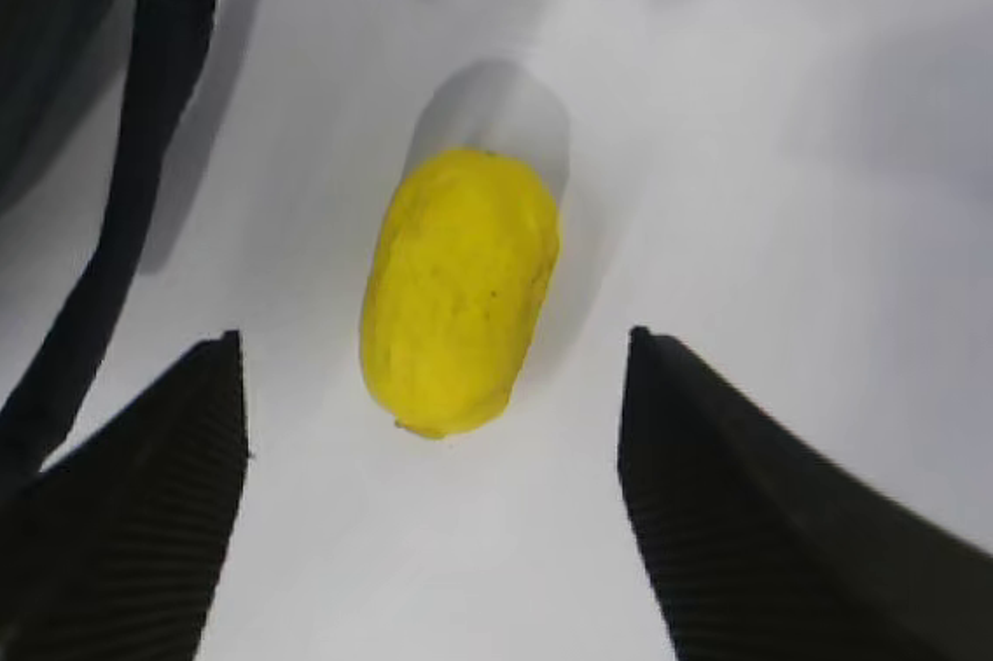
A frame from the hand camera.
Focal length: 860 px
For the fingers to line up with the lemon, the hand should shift 10 mm right.
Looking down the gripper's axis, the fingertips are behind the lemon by 71 mm.
